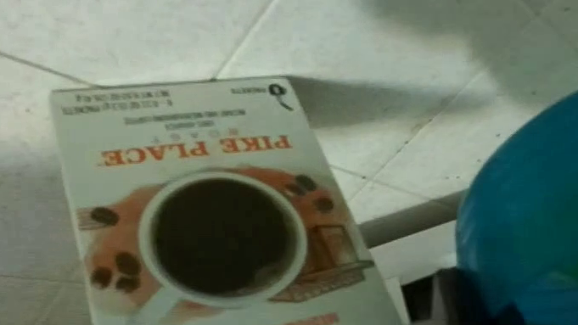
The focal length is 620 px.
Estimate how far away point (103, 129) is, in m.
0.201
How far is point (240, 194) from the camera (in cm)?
19.9
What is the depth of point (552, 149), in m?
0.140
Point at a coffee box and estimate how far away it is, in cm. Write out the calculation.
Pixel: (235, 285)
Edges: (86, 281), (353, 222)
Apparent size = √((353 − 86)² + (281 − 222)²) = 273 px
Physical size ≈ 8.2 cm
Depth = focal length × physical size / apparent size = 620 × 8.2 / 273 = 18.6 cm
